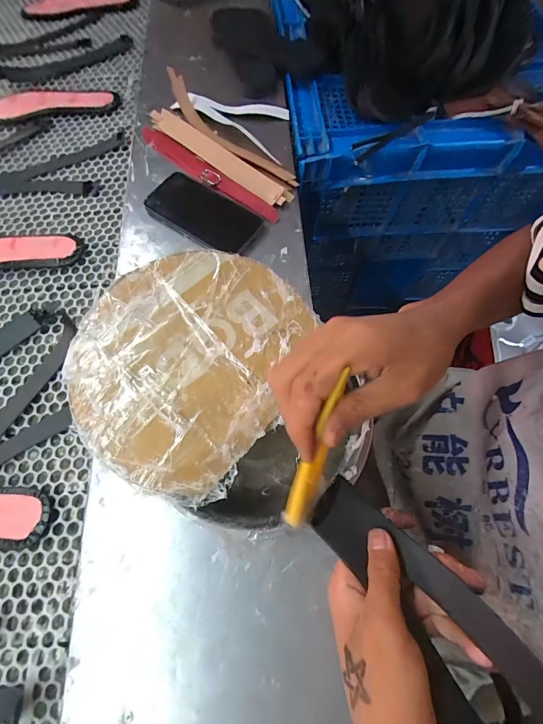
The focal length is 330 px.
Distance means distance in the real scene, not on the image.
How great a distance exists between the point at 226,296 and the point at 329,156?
31.7 cm

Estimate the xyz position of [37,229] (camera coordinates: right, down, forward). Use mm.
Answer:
(-341, -193, 482)

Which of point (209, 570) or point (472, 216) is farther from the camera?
point (472, 216)

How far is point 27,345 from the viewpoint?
1.348 feet

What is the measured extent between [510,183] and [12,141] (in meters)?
0.839

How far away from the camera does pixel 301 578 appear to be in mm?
296

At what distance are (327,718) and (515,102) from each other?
30.92 inches

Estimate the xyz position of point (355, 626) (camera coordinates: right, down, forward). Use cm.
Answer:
(5.3, 16.8, 21.0)

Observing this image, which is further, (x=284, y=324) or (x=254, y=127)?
(x=254, y=127)

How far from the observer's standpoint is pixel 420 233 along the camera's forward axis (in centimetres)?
68.2

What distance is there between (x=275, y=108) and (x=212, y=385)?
1.540 feet

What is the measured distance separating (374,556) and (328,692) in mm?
132

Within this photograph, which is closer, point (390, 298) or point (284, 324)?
point (284, 324)

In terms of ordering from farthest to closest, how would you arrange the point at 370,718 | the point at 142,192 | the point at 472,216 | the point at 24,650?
1. the point at 472,216
2. the point at 142,192
3. the point at 24,650
4. the point at 370,718

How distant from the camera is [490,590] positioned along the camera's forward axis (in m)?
0.294

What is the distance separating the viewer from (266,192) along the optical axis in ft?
1.493

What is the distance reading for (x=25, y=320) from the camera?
422mm

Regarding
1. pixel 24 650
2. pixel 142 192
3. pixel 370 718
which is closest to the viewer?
pixel 370 718

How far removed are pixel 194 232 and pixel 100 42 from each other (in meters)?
0.528

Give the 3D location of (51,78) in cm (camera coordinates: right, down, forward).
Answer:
(-39.7, -51.0, 60.1)

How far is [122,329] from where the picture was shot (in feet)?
1.015

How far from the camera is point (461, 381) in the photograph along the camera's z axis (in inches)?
15.67

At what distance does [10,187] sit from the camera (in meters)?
0.514
